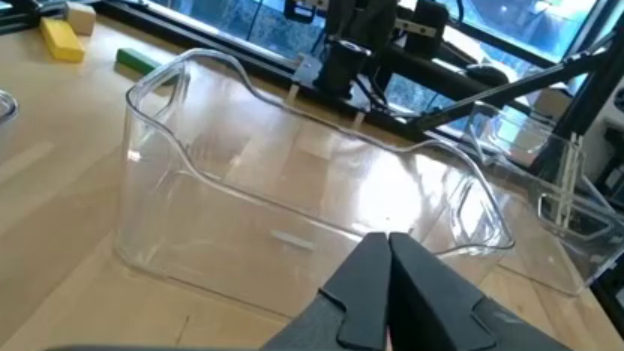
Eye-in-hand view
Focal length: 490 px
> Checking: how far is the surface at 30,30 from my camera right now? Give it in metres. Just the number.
0.589
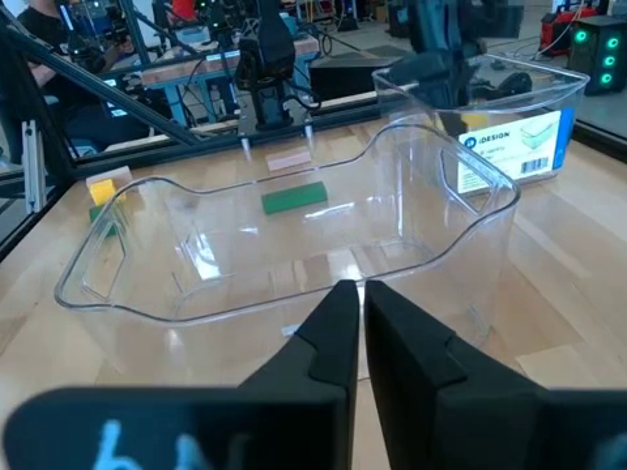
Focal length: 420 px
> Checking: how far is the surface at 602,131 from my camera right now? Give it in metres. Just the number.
0.490
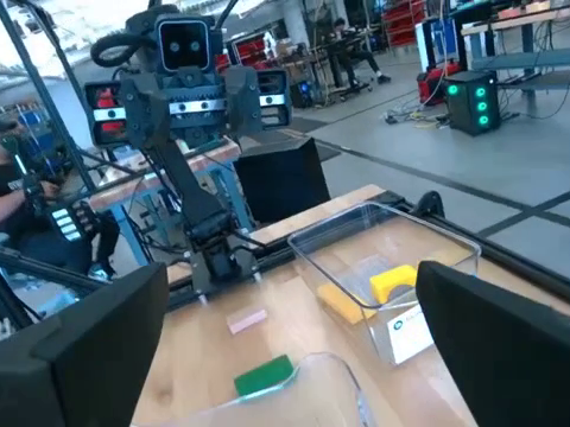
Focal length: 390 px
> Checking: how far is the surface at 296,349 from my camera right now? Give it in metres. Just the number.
0.518
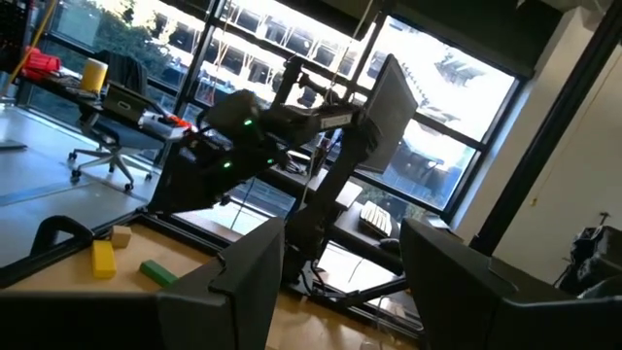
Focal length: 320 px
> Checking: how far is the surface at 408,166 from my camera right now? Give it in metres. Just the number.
3.644
